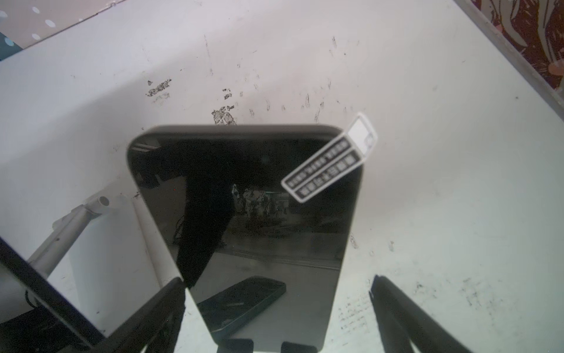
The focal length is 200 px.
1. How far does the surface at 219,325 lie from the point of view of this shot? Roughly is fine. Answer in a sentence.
The surface at 219,325 lies at roughly 4 inches from the camera.
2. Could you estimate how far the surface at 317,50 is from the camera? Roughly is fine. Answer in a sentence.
The scene depth at the surface at 317,50 is 9 inches.
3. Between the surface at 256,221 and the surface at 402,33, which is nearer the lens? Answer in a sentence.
Comparing the surface at 402,33 with the surface at 256,221, the nearer to the camera is the surface at 256,221.
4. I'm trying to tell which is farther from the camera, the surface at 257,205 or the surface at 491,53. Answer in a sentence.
When the surface at 257,205 and the surface at 491,53 are compared by camera distance, the farther is the surface at 491,53.
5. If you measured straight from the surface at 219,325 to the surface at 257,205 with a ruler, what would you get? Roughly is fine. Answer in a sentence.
As the crow flies, the surface at 219,325 to the surface at 257,205 is 4 inches.
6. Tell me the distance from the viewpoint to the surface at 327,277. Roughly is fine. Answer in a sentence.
The camera is separated from the surface at 327,277 by 3 inches.
